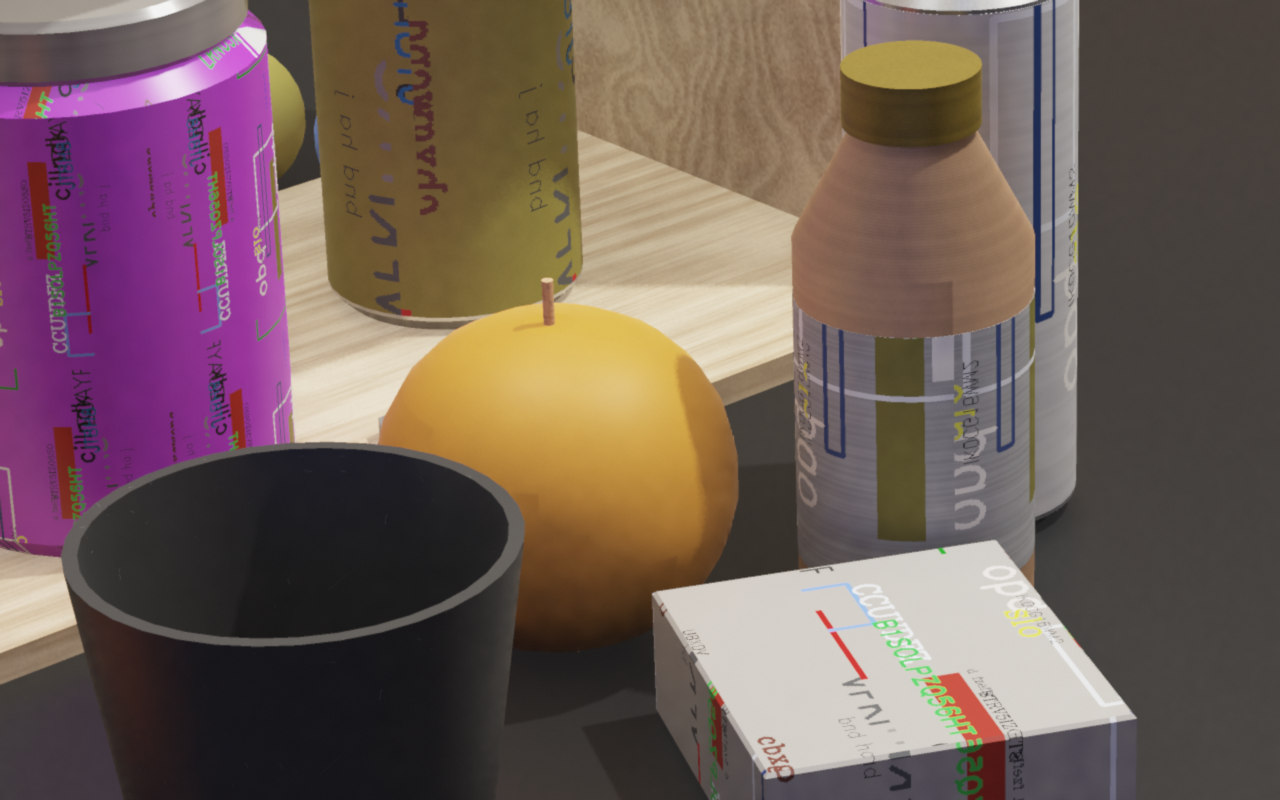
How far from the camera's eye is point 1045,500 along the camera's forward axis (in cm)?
101.6

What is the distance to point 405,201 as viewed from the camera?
110.3 centimetres

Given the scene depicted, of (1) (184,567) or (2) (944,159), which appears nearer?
(1) (184,567)

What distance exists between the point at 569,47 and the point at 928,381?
0.209m

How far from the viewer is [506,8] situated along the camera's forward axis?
1.086 m

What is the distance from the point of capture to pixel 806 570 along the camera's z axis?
940mm

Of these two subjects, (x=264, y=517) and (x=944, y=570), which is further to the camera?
(x=944, y=570)

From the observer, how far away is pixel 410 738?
0.805 metres

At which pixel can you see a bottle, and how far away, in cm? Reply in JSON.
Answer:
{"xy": [913, 324], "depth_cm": 93.2}

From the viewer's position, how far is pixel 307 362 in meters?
1.104

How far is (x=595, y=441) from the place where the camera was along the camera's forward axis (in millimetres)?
931

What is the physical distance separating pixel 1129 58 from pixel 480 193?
0.279 metres

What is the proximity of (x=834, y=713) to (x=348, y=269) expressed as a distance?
11.12 inches

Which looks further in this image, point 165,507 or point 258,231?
point 258,231

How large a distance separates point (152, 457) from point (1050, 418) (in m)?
0.204

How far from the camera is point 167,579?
0.856 meters

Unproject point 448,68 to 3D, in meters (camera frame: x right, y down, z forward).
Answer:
(-0.047, -0.082, 1.087)

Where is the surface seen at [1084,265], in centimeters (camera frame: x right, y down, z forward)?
(11.7, -3.5, 116.3)
